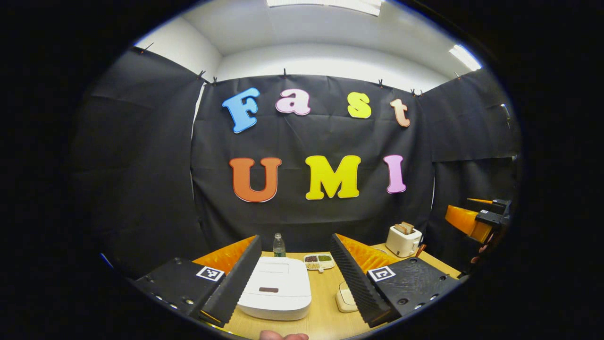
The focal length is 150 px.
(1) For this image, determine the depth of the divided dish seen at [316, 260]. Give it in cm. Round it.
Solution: I'd say 63 cm.
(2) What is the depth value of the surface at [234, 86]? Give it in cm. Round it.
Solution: About 85 cm.
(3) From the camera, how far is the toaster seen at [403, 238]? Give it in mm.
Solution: Roughly 527 mm from the viewpoint.
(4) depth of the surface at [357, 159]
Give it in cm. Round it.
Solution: Roughly 86 cm from the viewpoint.
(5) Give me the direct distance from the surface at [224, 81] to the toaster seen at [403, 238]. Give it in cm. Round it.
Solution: I get 160 cm.
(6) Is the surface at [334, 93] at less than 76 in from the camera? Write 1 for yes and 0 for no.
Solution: 1
